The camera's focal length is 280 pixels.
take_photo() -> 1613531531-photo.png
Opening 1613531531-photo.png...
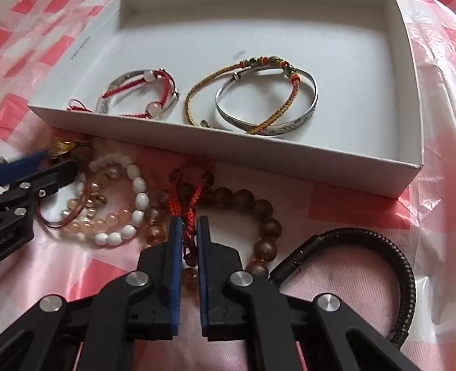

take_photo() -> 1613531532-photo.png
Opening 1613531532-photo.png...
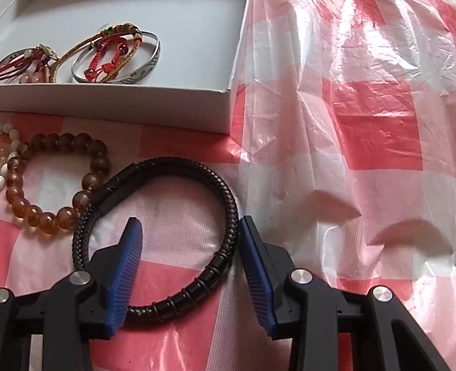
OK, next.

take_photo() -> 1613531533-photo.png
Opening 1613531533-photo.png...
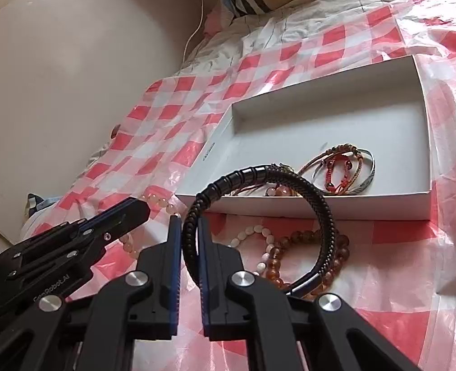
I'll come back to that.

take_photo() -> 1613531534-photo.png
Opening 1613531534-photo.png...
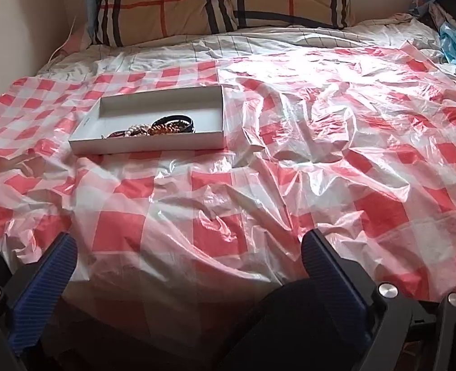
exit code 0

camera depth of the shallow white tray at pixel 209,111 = 55.4 cm
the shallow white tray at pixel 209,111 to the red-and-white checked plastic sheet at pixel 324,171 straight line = 28.0 cm
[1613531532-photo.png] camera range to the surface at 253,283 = 9.3 cm
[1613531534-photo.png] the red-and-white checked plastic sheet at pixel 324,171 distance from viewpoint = 37.5 cm
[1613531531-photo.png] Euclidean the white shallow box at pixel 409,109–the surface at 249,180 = 10.0 cm
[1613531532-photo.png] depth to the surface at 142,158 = 14.2 cm
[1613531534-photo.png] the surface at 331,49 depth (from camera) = 80.6 cm
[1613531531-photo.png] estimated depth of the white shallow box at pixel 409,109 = 12.5 cm
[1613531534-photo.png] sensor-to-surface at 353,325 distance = 7.5 cm
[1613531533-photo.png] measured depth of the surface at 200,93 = 70.5 cm
